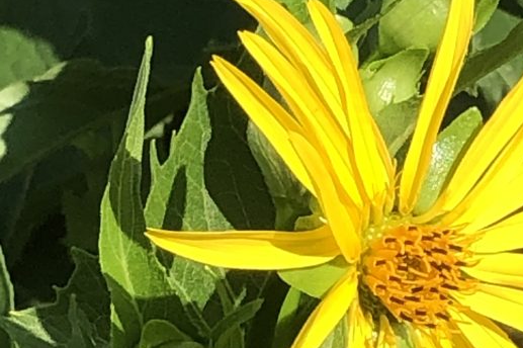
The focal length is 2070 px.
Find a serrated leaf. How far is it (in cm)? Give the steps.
Pixel: (205, 186)
Edges: (192, 302), (218, 91)
Size in the image = √((218 - 192)² + (302 - 91)²) = 213 px
Real size ≈ 3.7 cm
Depth = focal length · real size / size in the image = 2070 · 3.7 / 213 = 36.0 cm
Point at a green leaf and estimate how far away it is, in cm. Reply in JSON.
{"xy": [131, 243], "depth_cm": 33.3}
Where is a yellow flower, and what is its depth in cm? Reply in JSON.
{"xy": [433, 260], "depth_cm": 35.8}
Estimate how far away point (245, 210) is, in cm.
36.5
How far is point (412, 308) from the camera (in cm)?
35.6
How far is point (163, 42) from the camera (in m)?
0.526
